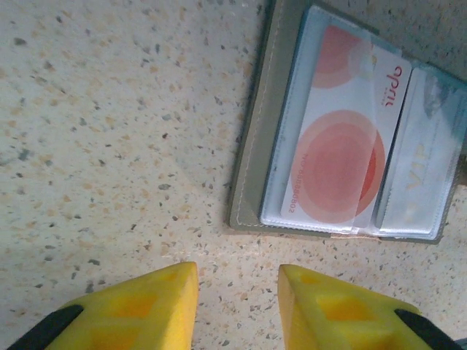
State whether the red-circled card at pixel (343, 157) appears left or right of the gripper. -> Right.
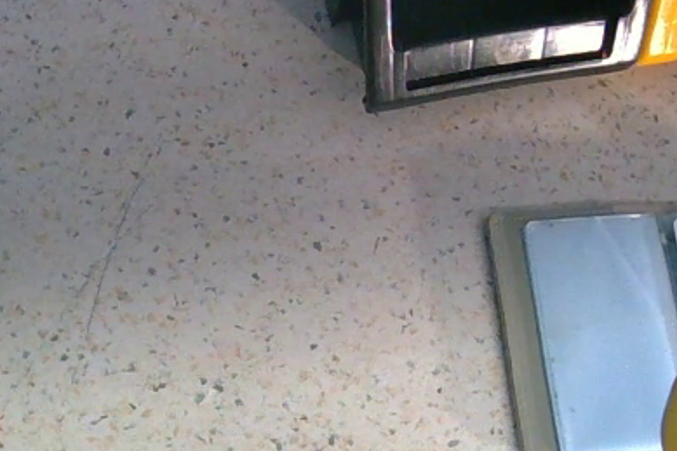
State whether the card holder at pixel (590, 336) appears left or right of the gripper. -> Right.
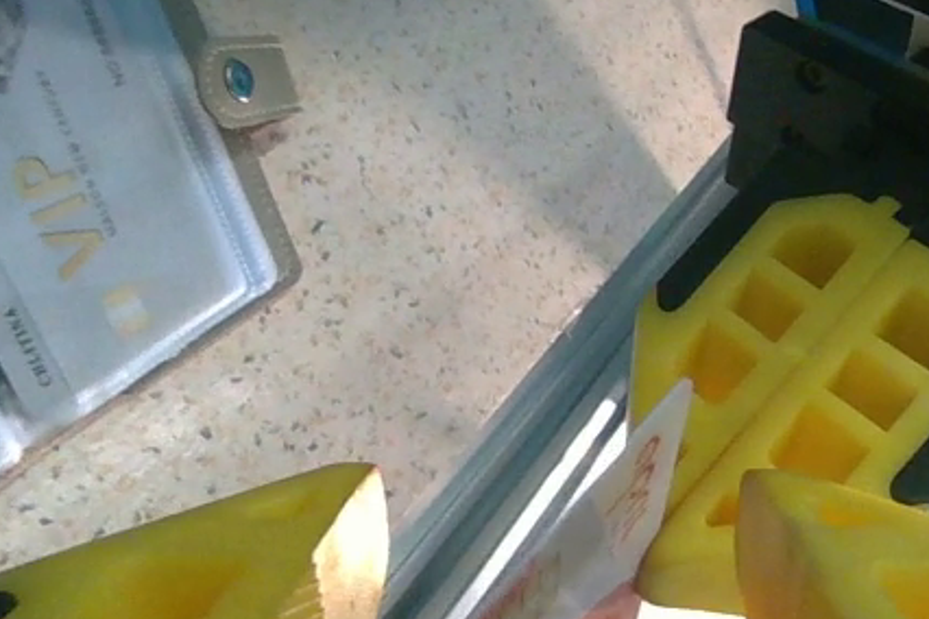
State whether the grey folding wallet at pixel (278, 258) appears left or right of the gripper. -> Left.
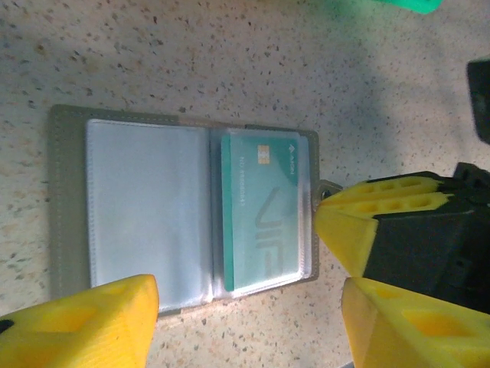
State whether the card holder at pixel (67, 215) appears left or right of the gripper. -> Left.
